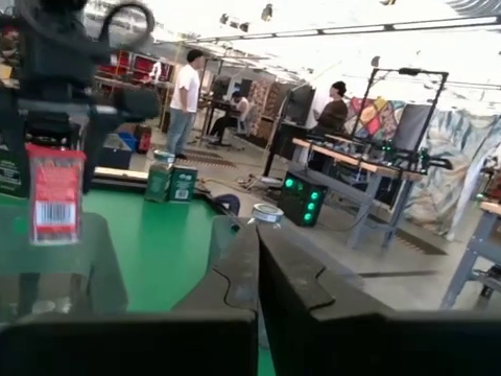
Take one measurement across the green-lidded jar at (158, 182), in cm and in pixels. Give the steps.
Real size ≈ 11.2 cm
Opposite edges: (155, 201), (164, 152)
Size in the image = √((164 - 155)² + (201 - 152)²) = 50 px
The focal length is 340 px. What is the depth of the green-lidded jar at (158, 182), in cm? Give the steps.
Distance from the camera = focal length · real size / size in the image = 340 · 11.2 / 50 = 76.2 cm
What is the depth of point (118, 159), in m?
2.631
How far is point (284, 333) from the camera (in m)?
0.075
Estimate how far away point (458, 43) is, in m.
4.107
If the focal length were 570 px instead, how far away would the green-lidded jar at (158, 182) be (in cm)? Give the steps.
Distance from the camera = focal length · real size / size in the image = 570 · 11.2 / 50 = 127.7 cm
